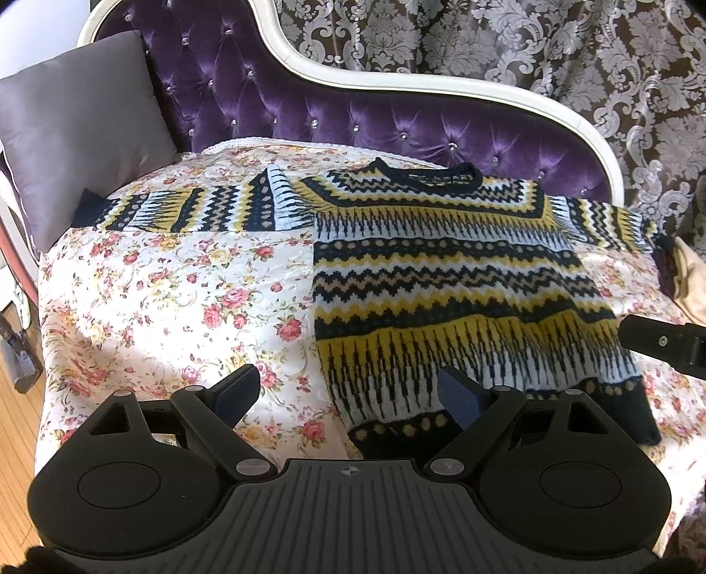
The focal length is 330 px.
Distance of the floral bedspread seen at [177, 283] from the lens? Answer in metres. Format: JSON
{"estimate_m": 0.339}
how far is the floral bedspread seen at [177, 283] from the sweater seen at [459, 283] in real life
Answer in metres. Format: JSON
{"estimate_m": 0.312}
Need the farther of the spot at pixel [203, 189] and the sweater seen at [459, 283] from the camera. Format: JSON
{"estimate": "spot at pixel [203, 189]"}
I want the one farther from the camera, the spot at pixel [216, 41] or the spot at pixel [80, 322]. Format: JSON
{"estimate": "spot at pixel [216, 41]"}
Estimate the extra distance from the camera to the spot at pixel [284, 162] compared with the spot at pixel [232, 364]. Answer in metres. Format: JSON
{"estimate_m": 0.255}
